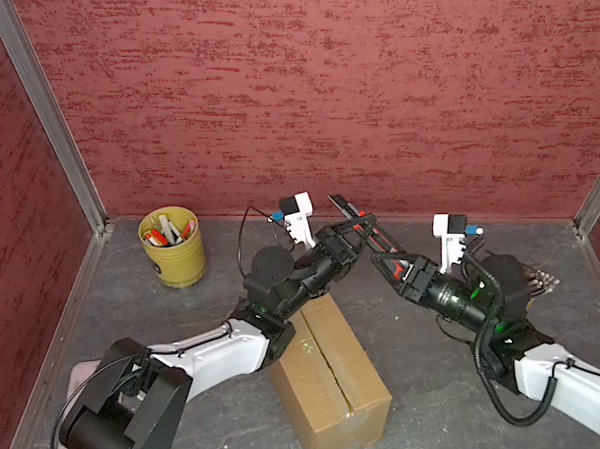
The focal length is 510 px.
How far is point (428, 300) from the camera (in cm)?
73.3
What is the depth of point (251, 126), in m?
1.05
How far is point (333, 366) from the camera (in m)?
0.80
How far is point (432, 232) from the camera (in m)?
0.76
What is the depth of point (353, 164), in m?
1.14
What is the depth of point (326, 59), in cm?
94.2
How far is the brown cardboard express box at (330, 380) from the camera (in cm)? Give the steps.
Physical size ≈ 14.5 cm
Edge pixels: (289, 400), (371, 359)
Size in pixels = √((371 − 289)² + (400 − 359)²) = 92 px
Distance = focal length × physical size / size in pixels = 510 × 14.5 / 92 = 80.4 cm
